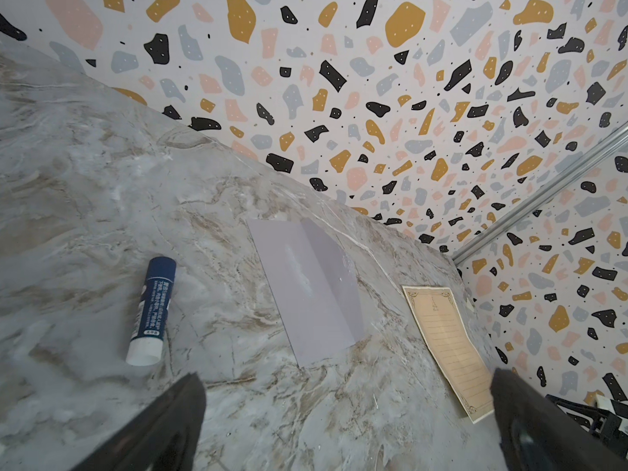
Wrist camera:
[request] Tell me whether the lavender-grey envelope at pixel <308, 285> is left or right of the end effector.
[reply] Left, that's it.
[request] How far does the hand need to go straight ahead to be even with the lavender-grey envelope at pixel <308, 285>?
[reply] Around 11.9 in forward.
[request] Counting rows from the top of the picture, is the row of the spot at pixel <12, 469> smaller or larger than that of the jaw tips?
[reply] The row number is larger for the spot at pixel <12, 469>.
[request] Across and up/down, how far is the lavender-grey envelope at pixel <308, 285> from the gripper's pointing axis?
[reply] It's 2.3 in left and 7.4 in down in the gripper's frame.
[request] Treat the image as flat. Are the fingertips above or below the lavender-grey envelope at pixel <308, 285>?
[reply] In the image, the fingertips are below the lavender-grey envelope at pixel <308, 285>.
